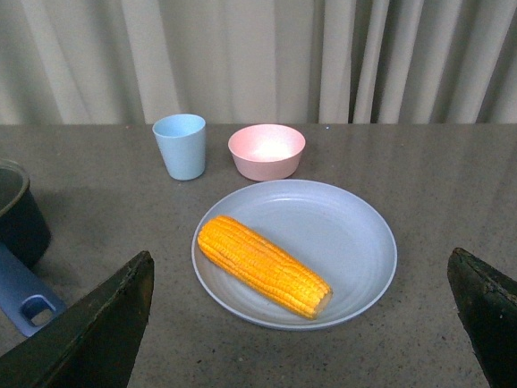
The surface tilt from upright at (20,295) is 79 degrees.
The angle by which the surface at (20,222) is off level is 84 degrees.
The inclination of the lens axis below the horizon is 35 degrees.
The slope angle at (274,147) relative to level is 58 degrees.
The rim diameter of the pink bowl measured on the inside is 11.0cm.
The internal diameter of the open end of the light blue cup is 6.7cm.
